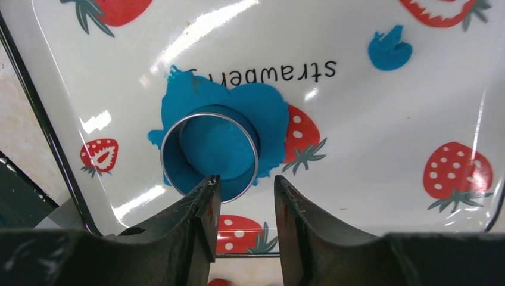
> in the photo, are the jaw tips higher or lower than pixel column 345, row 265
higher
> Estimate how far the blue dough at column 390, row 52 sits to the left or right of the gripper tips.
right 100 mm
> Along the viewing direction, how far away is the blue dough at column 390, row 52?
178 mm
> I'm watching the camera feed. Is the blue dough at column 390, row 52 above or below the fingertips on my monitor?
above
